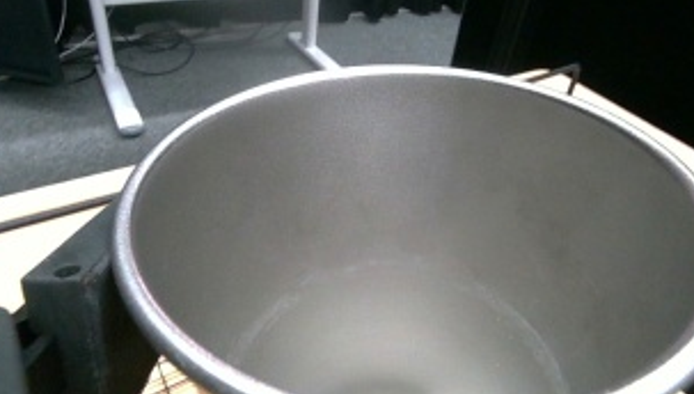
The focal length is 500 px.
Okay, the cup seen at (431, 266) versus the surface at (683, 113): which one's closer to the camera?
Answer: The cup seen at (431, 266).
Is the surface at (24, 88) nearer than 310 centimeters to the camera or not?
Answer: Yes.
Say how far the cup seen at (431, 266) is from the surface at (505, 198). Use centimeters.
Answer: 3.1 centimeters.
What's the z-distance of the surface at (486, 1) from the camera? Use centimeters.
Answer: 141.5 centimeters.
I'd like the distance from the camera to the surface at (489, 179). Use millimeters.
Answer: 101 millimeters.
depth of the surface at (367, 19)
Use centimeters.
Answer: 228.7 centimeters.
